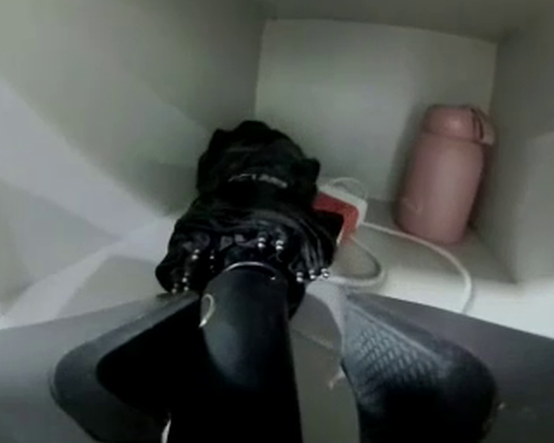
(1) Checking: how far is the pink bottle at (444, 174) from my camera right now? Answer in a sentence.
Solution: Measured from the camera, the pink bottle at (444, 174) is 226 mm away.
(2) Checking: how far is the surface at (449, 111) from my camera right now? Answer in a sentence.
Solution: Measured from the camera, the surface at (449, 111) is 214 mm away.
(3) Checking: how far is the surface at (363, 130) from my camera right now? Answer in a sentence.
Solution: Measured from the camera, the surface at (363, 130) is 300 mm away.
